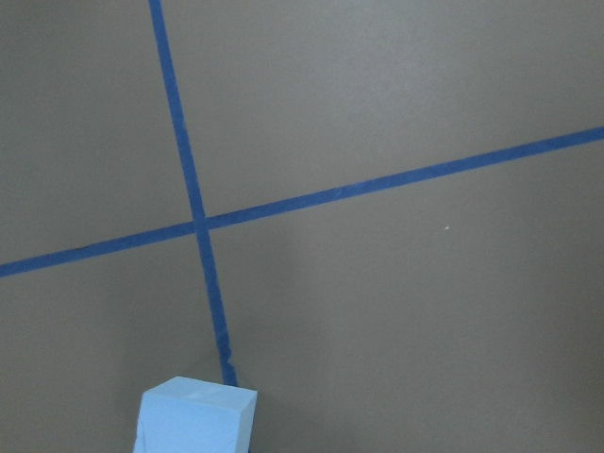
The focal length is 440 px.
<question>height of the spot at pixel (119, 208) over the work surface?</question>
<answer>0.000 m</answer>
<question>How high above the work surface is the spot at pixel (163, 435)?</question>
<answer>0.068 m</answer>
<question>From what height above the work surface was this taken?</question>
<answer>0.324 m</answer>
